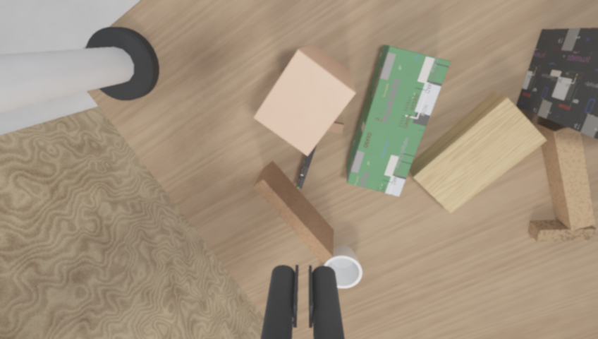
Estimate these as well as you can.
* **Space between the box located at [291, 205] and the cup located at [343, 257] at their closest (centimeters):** 1.6cm
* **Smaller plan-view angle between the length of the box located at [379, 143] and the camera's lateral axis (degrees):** 77°
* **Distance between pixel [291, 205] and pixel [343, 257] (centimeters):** 11.1cm
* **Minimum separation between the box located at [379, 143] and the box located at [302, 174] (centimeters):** 4.7cm
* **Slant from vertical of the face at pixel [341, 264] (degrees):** 88°
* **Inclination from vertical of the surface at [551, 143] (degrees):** 0°
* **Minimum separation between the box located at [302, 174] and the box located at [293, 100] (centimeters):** 2.9cm
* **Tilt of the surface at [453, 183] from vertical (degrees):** 90°
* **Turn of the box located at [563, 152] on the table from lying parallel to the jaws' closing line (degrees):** 67°
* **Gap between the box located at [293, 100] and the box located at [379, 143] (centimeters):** 2.9cm
